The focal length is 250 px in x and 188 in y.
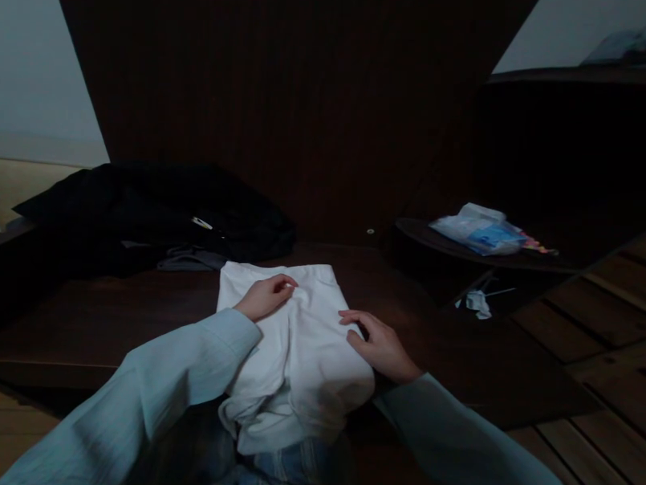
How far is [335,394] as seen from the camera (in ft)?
0.978

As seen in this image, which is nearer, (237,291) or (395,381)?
(395,381)

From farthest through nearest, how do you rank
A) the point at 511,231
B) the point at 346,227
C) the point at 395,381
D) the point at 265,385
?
the point at 346,227
the point at 511,231
the point at 395,381
the point at 265,385

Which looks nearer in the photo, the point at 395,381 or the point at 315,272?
the point at 395,381

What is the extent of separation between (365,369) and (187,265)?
1.263 feet

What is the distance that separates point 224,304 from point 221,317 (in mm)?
75

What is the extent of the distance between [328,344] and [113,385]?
0.261 meters

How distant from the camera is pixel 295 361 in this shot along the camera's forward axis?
1.023 ft

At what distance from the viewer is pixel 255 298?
0.360 meters

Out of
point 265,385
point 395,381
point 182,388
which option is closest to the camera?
point 182,388

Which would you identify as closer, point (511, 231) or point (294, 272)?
point (294, 272)

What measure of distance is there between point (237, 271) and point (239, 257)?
76mm

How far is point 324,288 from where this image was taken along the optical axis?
478 millimetres

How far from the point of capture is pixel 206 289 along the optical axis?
0.468 meters

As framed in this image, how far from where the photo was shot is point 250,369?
0.944ft

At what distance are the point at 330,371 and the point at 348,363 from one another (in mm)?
33

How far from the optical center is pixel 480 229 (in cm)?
56.0

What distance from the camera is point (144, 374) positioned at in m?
0.209

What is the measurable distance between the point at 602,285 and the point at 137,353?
1.062 metres

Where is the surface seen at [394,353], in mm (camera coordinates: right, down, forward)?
(90, 193, 332)

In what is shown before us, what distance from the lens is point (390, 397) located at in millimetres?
316

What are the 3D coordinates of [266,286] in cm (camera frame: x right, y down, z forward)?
(-9.1, 9.3, 38.0)

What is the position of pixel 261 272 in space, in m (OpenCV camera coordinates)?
(-0.121, 0.079, 0.466)
